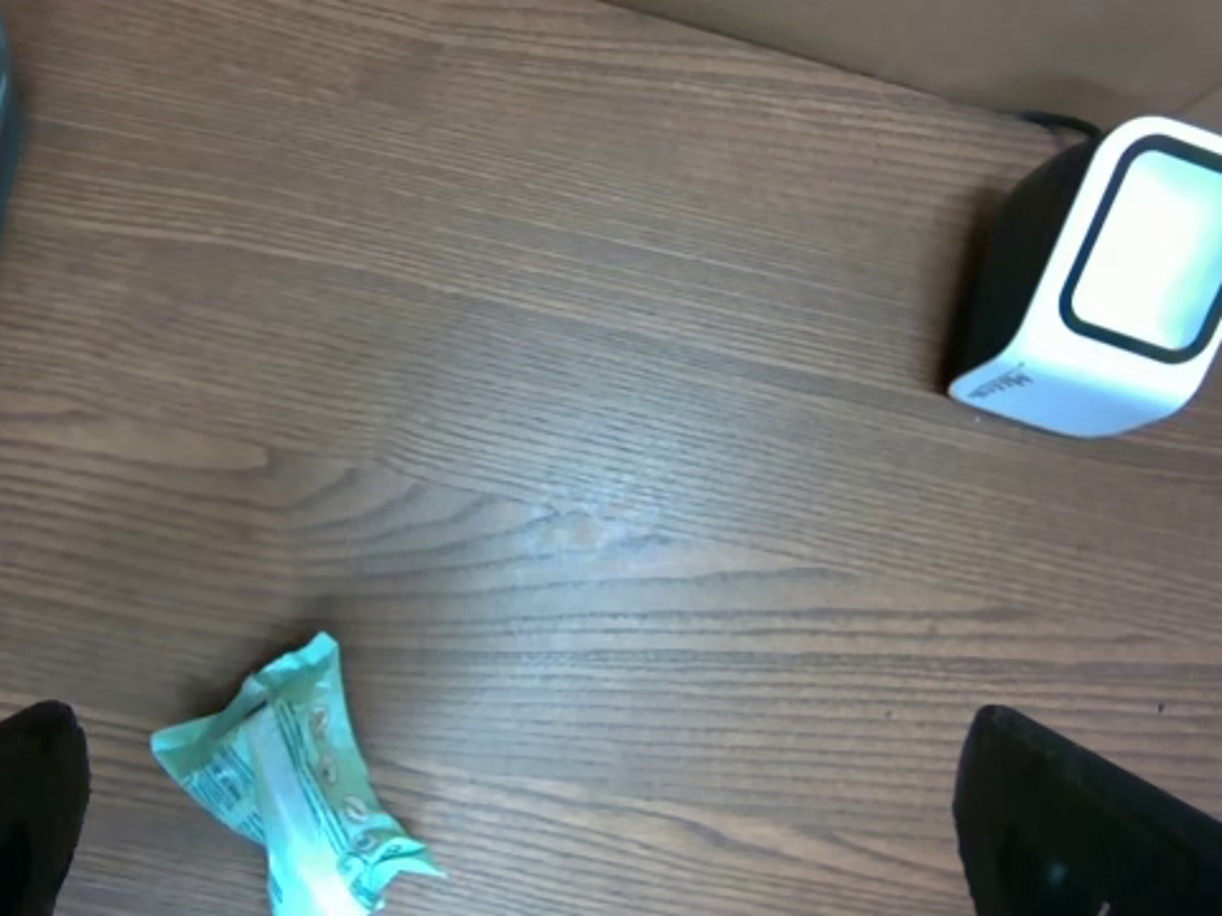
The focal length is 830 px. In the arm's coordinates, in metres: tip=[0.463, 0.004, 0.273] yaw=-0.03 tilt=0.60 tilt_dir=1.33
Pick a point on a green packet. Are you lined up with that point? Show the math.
Green packet: at (266, 762)
Spot straight below the gripper: (414, 614)
Offset right in the picture ≈ -0.056 m
Offset up in the picture ≈ -0.054 m
Picture right, in the arm's axes = (cos(yaw), sin(yaw)) = (cos(-0.03), sin(-0.03)) = (1.000, -0.030)
Picture up, in the arm's axes = (-sin(yaw), cos(yaw)) = (0.030, 1.000)
Move = offset right × picture right + offset up × picture up = -0.056 × (1.000, -0.030) + (-0.054) × (0.030, 1.000) = (-0.058, -0.052) m
New position = tip + move = (0.463, 0.004) + (-0.058, -0.052) = (0.405, -0.048) m
Distance to move = √((-0.058)² + (-0.052)²) = 0.078 m
Lined up (within 0.02 m)? 0.078 ≥ 0.02, so no
